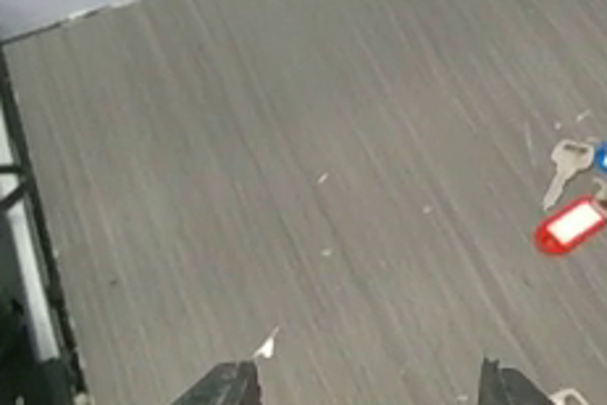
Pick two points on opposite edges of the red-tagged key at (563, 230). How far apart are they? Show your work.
True size ≈ 4.3 cm
Edges: (538, 248), (597, 208)
Apparent size = √((597 - 538)² + (248 - 208)²) = 71 px
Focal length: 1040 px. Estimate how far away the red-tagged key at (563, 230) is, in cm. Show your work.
Distance from the camera = focal length · true size / apparent size = 1040 · 4.3 / 71 = 63.0 cm
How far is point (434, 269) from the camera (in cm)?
58.9
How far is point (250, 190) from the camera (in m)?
0.64
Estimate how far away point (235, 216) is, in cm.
62.6
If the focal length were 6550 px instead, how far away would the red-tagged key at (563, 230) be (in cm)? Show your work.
Distance from the camera = focal length · true size / apparent size = 6550 · 4.3 / 71 = 396.7 cm
